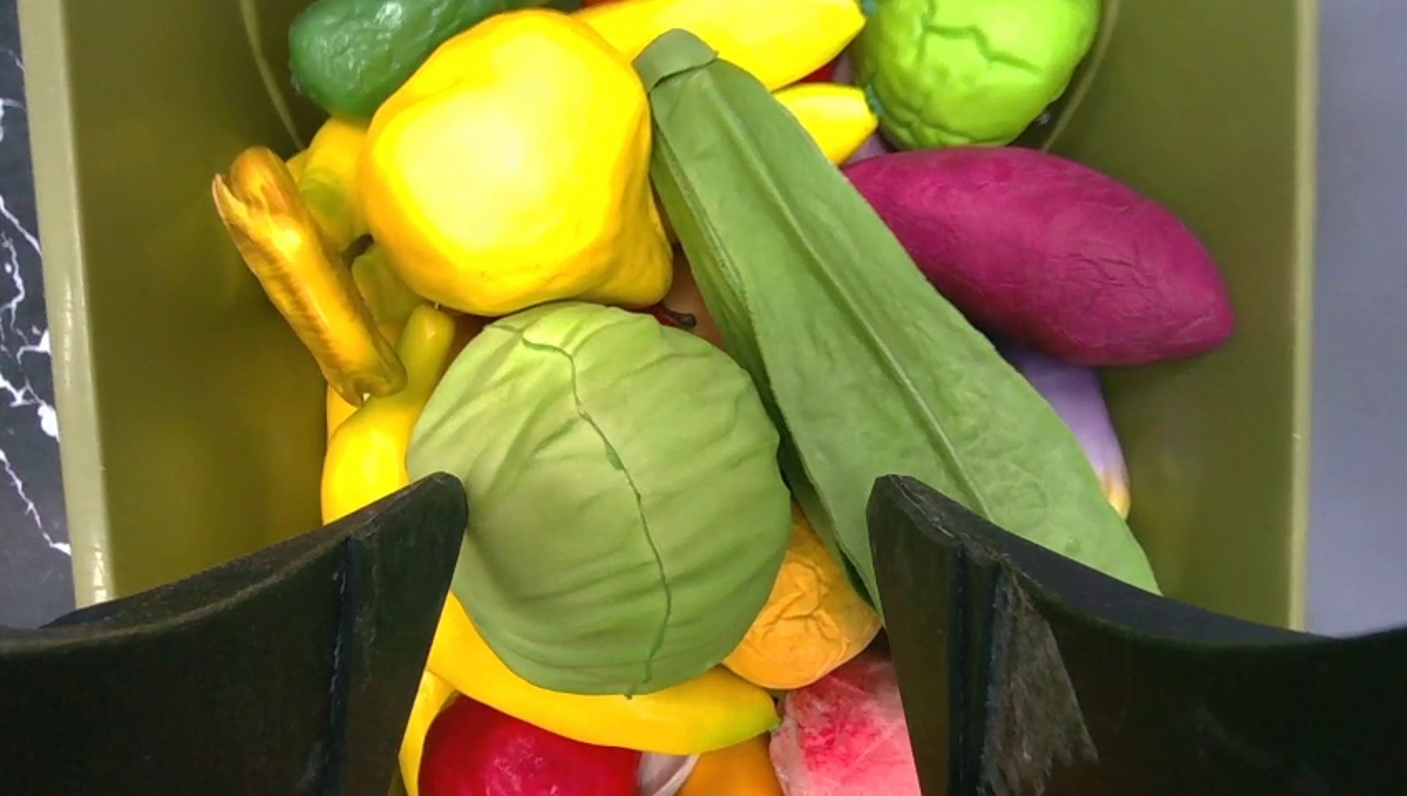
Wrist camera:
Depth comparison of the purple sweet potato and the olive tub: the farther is the purple sweet potato.
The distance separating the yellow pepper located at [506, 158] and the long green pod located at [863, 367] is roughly 9.0 centimeters.
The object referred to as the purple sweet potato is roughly 11.0 centimeters long.
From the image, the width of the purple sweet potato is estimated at 5.0 centimeters.
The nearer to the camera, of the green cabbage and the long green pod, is the green cabbage.
